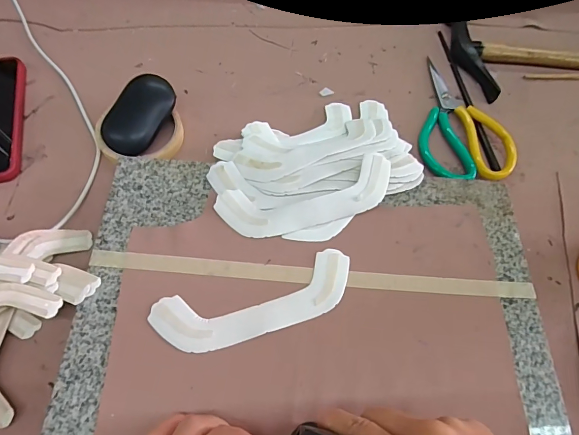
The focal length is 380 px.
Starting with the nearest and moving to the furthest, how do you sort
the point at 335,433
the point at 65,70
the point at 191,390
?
the point at 335,433 → the point at 191,390 → the point at 65,70

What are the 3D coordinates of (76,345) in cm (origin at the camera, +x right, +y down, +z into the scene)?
(-16.7, 10.1, 30.0)

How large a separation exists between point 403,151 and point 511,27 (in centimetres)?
30.2

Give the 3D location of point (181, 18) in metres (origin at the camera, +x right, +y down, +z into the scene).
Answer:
(-0.142, -0.262, 0.501)

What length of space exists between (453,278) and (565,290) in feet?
0.41

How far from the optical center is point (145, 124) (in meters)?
0.40

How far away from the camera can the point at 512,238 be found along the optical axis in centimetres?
36.5

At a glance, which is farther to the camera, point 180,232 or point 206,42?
point 206,42

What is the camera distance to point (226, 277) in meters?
0.33

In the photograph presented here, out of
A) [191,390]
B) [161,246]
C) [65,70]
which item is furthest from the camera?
[65,70]

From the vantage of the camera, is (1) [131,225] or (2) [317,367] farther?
(1) [131,225]

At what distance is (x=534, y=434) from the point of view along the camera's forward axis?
29.3 centimetres

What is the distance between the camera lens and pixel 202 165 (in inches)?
15.00

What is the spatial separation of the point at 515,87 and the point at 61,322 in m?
0.57

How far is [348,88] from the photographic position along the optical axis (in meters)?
0.47

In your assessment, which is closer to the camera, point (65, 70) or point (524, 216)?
point (524, 216)

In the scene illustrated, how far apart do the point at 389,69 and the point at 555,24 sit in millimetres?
263

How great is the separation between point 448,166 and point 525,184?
0.09 meters

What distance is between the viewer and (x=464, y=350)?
0.31m

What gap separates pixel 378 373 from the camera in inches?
11.77

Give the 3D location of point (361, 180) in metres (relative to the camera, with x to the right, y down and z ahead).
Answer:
(0.067, -0.034, 0.357)

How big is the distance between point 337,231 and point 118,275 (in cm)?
19.6

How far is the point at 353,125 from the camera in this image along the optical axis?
0.43 m
